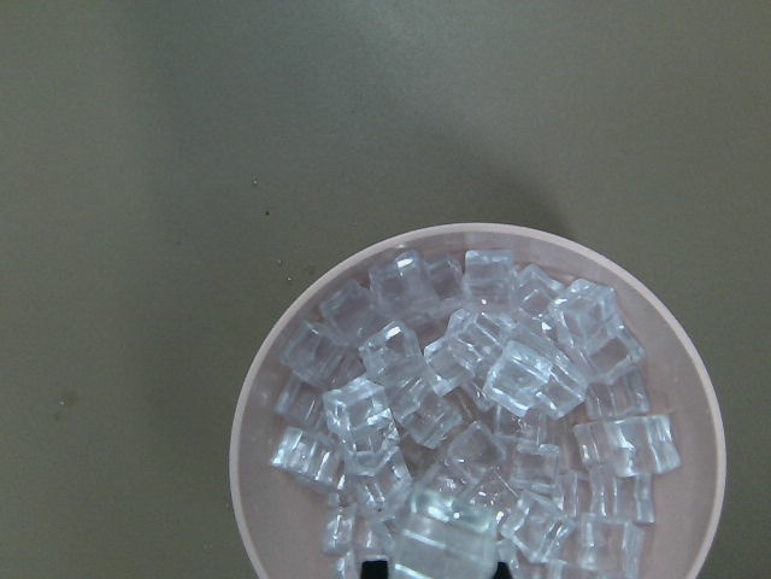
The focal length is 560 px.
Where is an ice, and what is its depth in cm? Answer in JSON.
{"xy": [536, 525], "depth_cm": 26.0}
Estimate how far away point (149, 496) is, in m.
0.332
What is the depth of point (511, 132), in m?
0.309
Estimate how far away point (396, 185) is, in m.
0.313
